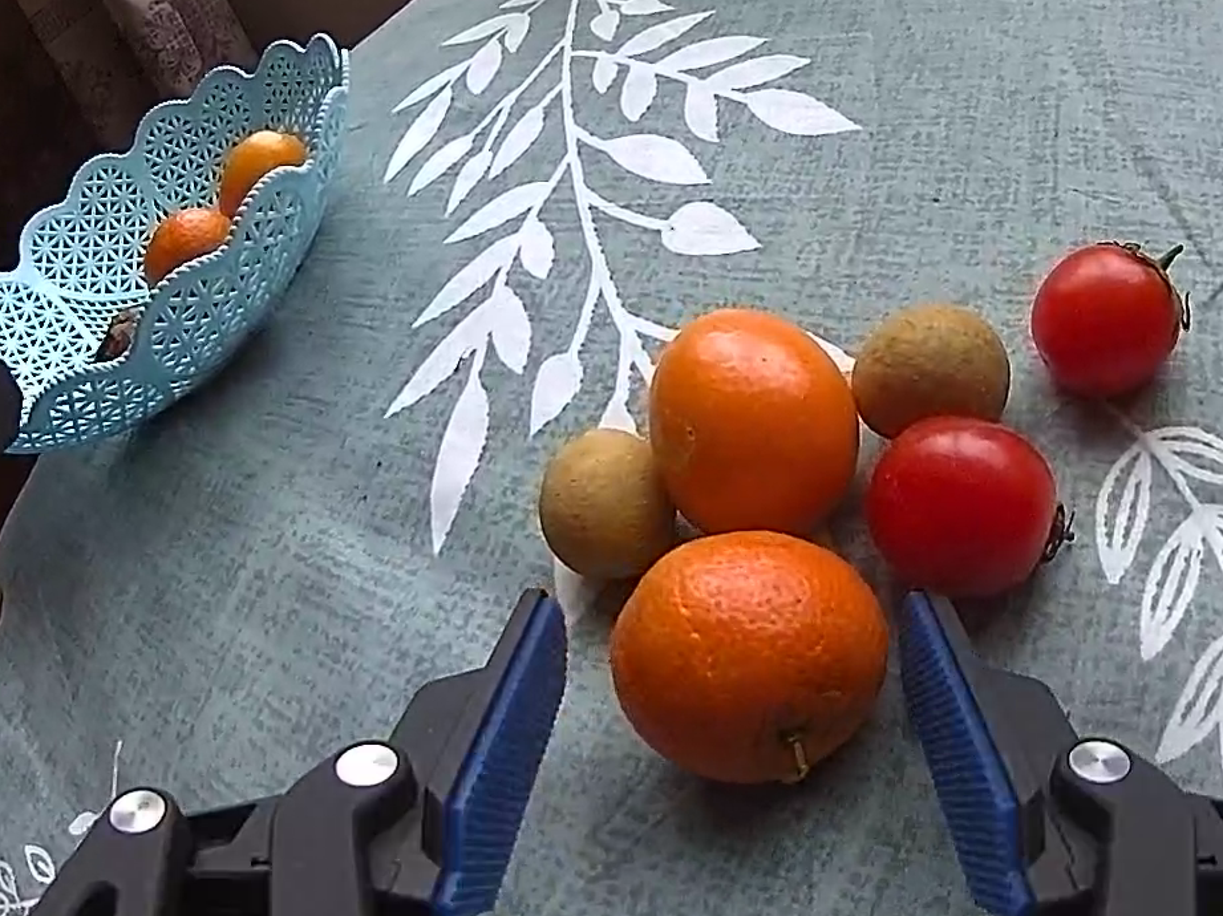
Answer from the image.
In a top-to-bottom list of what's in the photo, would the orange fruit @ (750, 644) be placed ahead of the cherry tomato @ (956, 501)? no
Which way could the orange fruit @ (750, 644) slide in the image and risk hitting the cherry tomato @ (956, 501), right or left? right
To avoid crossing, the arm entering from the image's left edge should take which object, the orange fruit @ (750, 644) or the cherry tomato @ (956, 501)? the orange fruit
